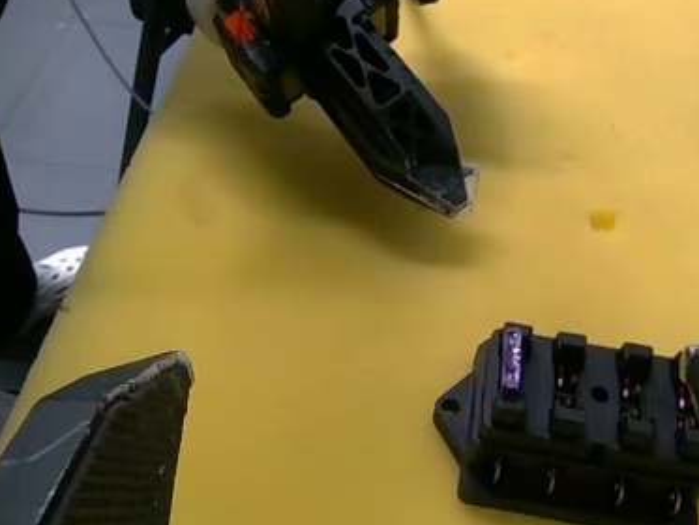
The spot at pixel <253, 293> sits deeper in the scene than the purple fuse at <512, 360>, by 6 cm.
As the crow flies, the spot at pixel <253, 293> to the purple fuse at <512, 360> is 10 cm.
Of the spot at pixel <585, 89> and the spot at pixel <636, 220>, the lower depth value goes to the spot at pixel <636, 220>.
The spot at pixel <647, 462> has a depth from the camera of 18 cm.
